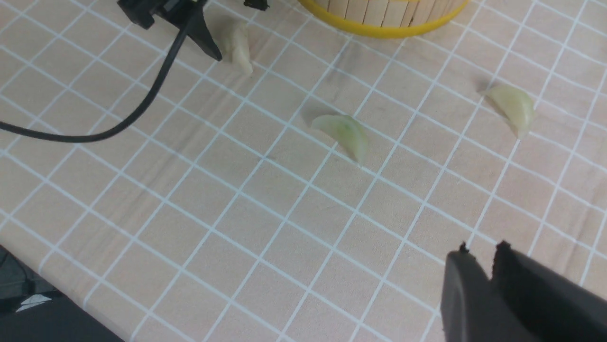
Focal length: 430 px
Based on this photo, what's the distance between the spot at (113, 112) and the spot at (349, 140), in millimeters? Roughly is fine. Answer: 222
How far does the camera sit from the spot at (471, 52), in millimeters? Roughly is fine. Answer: 450
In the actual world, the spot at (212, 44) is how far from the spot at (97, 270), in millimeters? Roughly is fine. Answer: 210
